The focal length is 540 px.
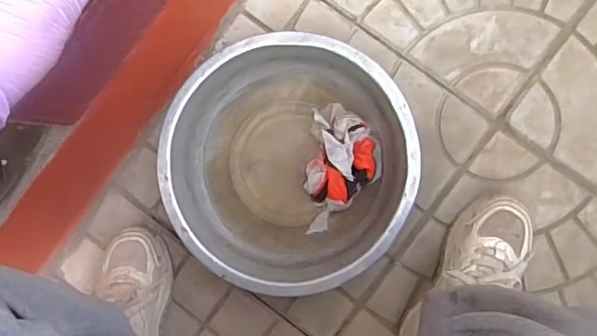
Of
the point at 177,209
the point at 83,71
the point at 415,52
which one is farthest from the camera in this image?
the point at 415,52

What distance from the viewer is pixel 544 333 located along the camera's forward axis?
33.8 centimetres

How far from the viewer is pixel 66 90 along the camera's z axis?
1.924 feet

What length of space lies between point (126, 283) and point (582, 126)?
25.98 inches

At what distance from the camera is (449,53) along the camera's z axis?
0.76 metres

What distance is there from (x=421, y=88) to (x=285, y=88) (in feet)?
0.63

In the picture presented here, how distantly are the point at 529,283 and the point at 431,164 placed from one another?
0.22m

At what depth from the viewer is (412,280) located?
769mm

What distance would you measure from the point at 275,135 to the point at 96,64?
0.27m

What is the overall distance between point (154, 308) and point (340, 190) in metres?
0.30

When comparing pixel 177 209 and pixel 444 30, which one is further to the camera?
pixel 444 30

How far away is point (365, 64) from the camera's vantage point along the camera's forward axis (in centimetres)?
67.5

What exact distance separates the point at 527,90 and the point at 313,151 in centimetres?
31.1

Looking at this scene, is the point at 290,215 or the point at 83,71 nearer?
the point at 83,71

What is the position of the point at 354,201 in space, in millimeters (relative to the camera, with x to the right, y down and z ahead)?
(79, 48, 759)

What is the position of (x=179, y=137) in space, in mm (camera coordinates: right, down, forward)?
(-157, -40, 707)

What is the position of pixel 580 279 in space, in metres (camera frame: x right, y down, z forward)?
(0.394, 0.156, 0.758)

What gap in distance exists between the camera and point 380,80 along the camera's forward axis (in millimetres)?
676

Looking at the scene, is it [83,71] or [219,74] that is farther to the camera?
[219,74]

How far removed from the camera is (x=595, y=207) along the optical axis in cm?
74.4

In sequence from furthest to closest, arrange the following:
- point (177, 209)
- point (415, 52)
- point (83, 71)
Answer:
point (415, 52) → point (177, 209) → point (83, 71)

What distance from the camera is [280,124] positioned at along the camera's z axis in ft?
2.55

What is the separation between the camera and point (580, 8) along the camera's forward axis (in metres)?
0.75
